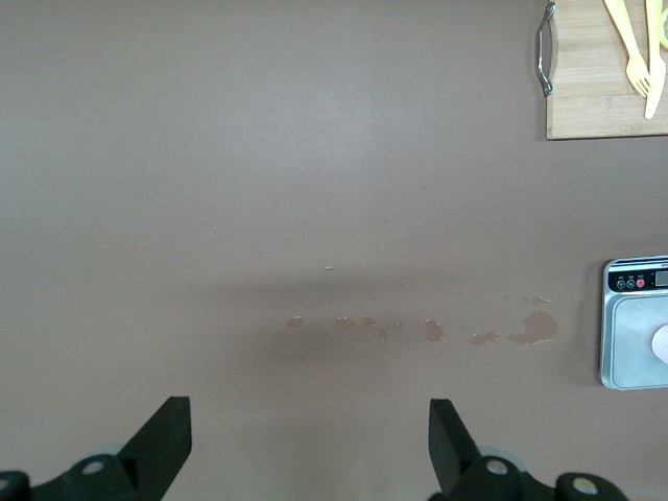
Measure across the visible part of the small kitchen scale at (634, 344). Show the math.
True size ≈ 19.5 cm
Edges: (634, 258), (634, 388)
Size in pixels = 388 - 258 = 130 px
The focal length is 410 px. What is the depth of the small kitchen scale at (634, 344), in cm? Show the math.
Distance = focal length × true size / size in pixels = 410 × 19.5 / 130 = 61.5 cm
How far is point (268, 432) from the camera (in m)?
0.64
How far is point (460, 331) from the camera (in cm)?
61.7
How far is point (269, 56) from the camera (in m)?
0.55
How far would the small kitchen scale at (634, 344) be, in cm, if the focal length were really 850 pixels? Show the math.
Distance = focal length × true size / size in pixels = 850 × 19.5 / 130 = 127.5 cm
